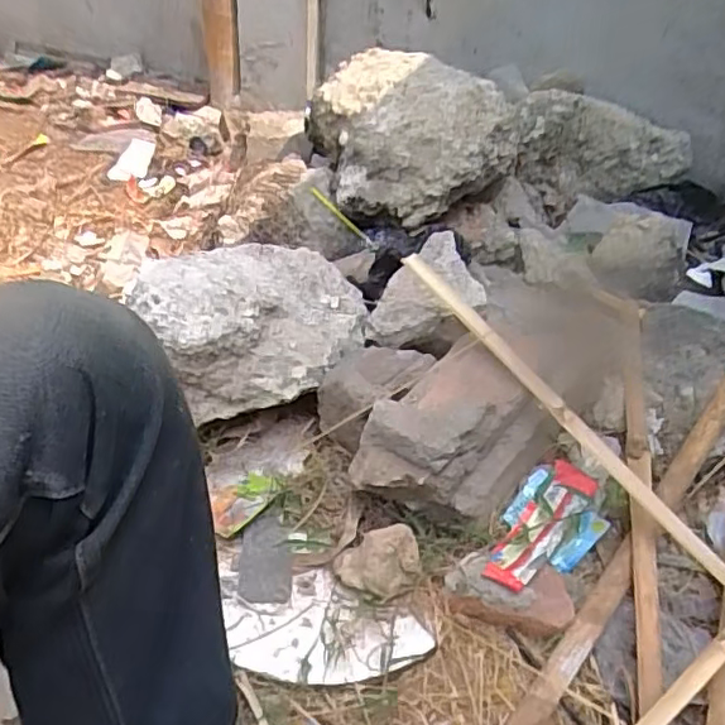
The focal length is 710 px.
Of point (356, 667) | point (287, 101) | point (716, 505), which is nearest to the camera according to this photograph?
point (356, 667)

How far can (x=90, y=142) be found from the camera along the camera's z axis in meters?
1.49

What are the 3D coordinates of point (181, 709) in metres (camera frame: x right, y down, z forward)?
(-0.116, 0.222, 0.452)

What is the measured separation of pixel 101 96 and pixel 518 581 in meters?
1.49

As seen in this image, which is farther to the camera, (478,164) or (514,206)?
(514,206)

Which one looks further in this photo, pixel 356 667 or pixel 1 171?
pixel 1 171

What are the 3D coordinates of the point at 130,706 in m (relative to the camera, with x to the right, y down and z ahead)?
(-0.143, 0.213, 0.436)

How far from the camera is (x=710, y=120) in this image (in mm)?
1301

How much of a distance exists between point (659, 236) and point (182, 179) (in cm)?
90.7

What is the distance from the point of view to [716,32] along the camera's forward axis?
1.22 metres

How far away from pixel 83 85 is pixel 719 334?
1.49 meters

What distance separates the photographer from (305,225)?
1.18 m

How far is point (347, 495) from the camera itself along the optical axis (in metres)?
0.88

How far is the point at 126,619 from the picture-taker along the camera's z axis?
16.04 inches

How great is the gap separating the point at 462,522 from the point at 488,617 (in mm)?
111

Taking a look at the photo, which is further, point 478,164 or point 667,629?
point 478,164

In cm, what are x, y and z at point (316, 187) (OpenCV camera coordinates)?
(-7.9, -29.8, 120.2)

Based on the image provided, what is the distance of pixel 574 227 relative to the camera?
1298mm

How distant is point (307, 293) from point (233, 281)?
12.3cm

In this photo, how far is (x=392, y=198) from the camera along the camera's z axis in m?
1.12

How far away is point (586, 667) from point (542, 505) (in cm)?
19.1

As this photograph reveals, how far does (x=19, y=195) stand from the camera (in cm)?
136.3

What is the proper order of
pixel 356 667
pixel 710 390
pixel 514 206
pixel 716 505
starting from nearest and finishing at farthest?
pixel 356 667 < pixel 716 505 < pixel 710 390 < pixel 514 206
